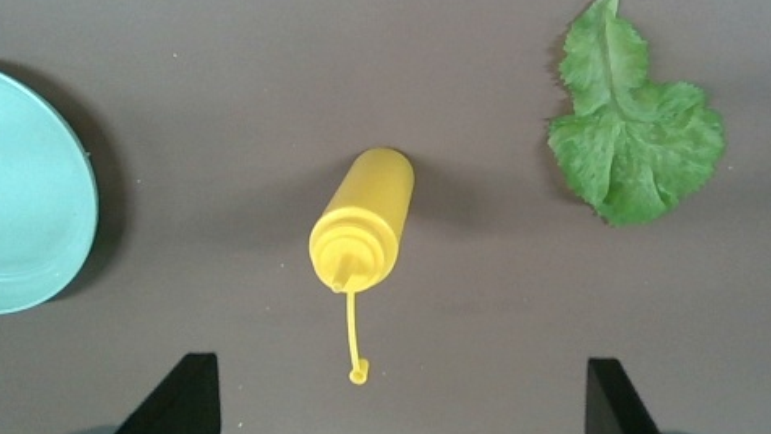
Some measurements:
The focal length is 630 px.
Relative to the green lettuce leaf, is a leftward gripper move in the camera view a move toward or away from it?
away from
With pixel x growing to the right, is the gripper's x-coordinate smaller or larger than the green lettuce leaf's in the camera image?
smaller
